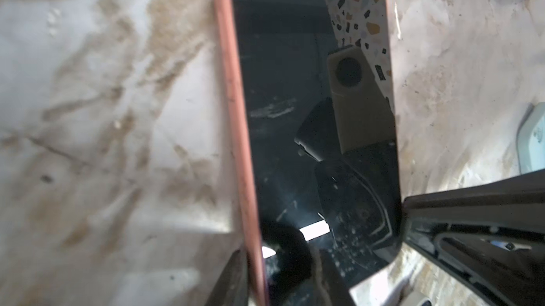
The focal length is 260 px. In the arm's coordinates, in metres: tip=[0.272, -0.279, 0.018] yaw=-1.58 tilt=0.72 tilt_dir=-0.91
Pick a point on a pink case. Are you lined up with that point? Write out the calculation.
Pink case: at (231, 97)
Where the gripper would land, going straight down: (269, 261)
Offset right in the picture ~ -0.015 m
Offset up in the picture ~ 0.057 m
Picture right, in the arm's axes = (cos(yaw), sin(yaw)) = (cos(-1.58), sin(-1.58)) = (-0.009, -1.000)
Picture up, in the arm's axes = (-sin(yaw), cos(yaw)) = (1.000, -0.009)
Move = offset right * picture right + offset up * picture up = -0.015 * (-0.009, -1.000) + 0.057 * (1.000, -0.009) = (0.057, 0.014) m
Goal = tip + move = (0.272, -0.279) + (0.057, 0.014) = (0.329, -0.265) m
Length of the move = sqrt(0.057**2 + 0.014**2) = 0.059 m
Lined up (within 0.02 m)? 0.059 >= 0.02, so no
